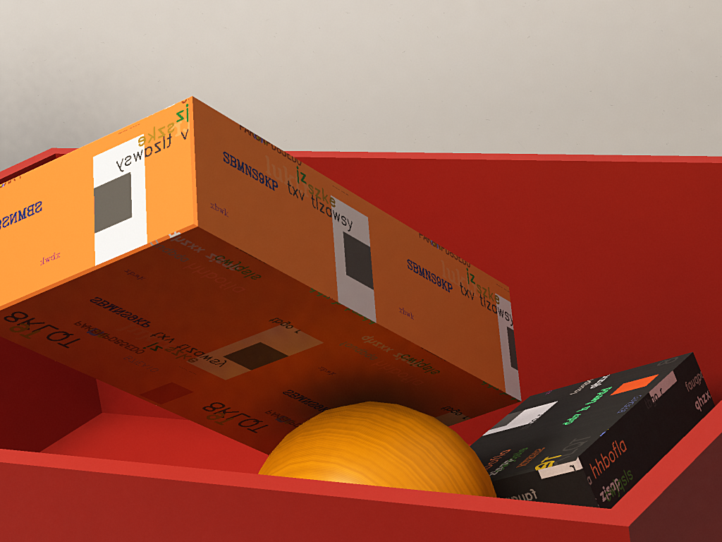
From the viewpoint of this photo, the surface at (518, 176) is 86.4 cm away.
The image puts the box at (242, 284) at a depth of 67.5 cm.
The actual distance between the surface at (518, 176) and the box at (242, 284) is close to 21.5 cm.
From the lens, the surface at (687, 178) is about 82.9 cm away.
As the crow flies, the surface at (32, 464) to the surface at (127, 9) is 84.2 cm.
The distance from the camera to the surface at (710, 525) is 58.0 cm.
